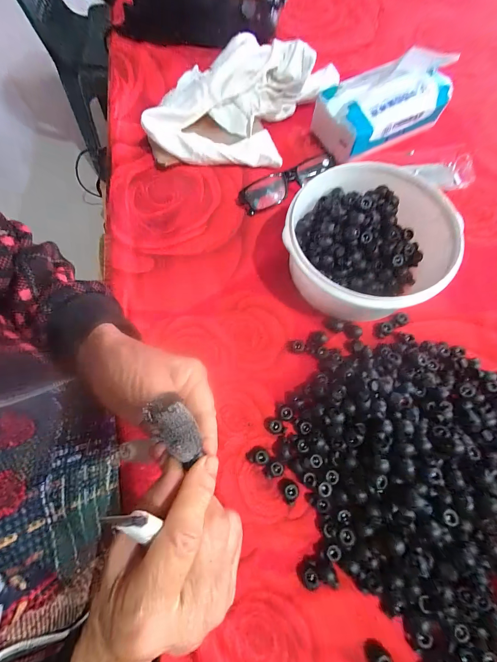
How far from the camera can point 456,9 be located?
0.517 meters

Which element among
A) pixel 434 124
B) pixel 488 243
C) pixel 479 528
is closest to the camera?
pixel 479 528

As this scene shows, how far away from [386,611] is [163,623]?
0.645ft

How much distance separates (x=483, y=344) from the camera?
0.306 m

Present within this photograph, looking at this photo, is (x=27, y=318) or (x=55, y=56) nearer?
(x=27, y=318)

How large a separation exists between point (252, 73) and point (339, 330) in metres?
0.363

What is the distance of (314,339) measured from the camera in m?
0.302

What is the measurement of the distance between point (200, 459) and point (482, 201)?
0.467m

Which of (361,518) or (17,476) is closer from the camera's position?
(17,476)

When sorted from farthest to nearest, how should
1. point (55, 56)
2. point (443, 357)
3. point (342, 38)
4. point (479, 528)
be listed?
point (55, 56) > point (342, 38) > point (443, 357) > point (479, 528)

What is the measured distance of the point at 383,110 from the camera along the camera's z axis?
355mm

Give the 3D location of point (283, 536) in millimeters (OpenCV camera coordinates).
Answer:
(31, 184, 249)

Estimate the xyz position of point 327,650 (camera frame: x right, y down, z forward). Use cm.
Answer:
(6.1, 24.7, 21.5)

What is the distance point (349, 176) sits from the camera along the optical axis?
1.009ft

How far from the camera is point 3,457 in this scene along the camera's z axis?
0.542 ft

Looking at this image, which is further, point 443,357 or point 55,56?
point 55,56

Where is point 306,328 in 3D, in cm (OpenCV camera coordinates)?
(6.6, -0.3, 31.5)

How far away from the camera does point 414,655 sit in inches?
8.37

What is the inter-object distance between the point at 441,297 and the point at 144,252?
35.7 cm

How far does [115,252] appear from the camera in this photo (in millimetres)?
343

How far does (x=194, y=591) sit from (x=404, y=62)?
1.805 ft

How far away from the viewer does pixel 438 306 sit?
31.9cm

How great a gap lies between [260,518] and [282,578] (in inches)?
1.83
